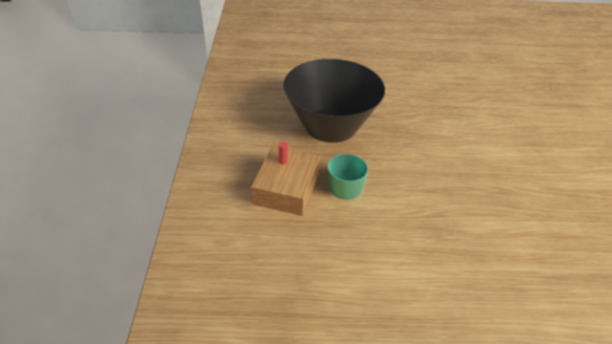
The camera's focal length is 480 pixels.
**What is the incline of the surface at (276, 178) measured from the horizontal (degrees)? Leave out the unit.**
0

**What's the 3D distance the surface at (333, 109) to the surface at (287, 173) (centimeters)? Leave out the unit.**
21

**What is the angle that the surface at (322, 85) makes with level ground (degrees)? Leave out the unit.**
66

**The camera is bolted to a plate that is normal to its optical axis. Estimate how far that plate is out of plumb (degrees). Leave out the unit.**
44

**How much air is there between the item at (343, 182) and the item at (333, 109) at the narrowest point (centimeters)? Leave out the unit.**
5

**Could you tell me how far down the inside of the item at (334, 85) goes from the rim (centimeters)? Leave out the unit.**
8

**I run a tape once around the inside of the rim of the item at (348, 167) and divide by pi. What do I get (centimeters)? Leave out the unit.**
5

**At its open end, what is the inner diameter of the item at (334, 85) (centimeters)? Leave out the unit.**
15

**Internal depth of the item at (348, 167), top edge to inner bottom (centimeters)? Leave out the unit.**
4

